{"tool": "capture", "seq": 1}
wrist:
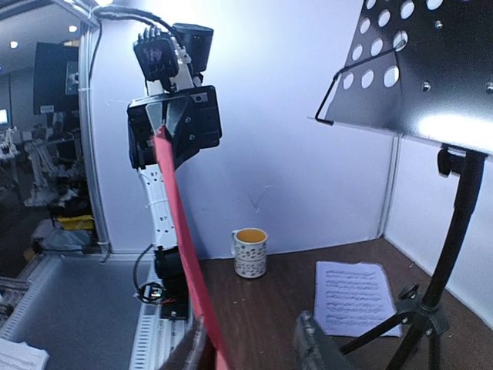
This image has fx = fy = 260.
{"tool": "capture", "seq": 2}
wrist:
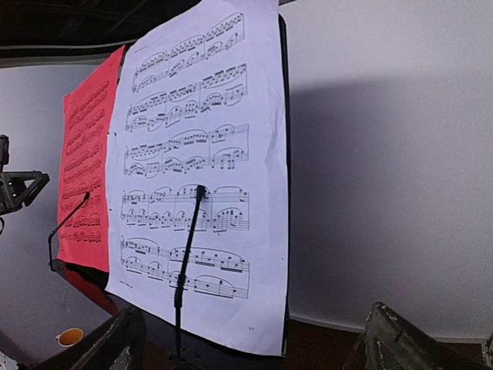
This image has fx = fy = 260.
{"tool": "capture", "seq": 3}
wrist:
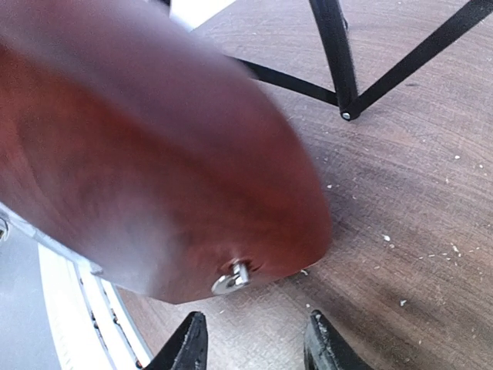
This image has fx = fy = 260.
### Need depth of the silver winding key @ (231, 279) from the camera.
4.2 inches

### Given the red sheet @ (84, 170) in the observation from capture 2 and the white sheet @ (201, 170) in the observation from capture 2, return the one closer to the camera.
The white sheet

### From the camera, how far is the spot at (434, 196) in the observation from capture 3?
6.1 inches

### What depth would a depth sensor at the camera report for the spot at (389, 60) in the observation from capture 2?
19.8 inches

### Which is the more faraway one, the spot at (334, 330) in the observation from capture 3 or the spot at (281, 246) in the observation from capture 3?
The spot at (281, 246) in the observation from capture 3

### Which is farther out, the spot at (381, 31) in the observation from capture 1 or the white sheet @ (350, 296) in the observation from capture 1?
The white sheet @ (350, 296) in the observation from capture 1

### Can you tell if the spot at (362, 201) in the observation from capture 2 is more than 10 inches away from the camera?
Yes

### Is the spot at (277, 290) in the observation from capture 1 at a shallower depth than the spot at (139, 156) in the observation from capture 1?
No

